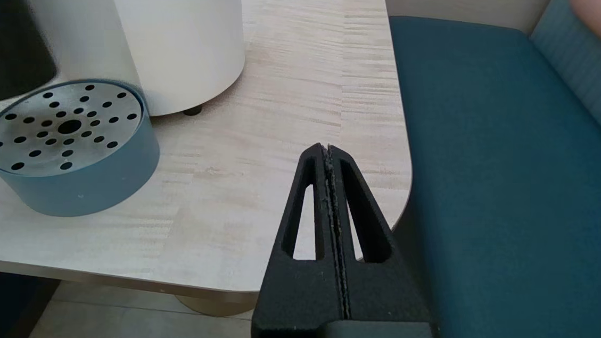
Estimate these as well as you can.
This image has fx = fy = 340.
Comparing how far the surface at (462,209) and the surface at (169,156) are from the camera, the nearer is the surface at (169,156).
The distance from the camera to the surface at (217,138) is 13.1 in.
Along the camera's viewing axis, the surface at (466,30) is 40.4 in out.
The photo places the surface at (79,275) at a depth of 9.5 in.
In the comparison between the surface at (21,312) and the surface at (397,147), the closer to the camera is the surface at (397,147).
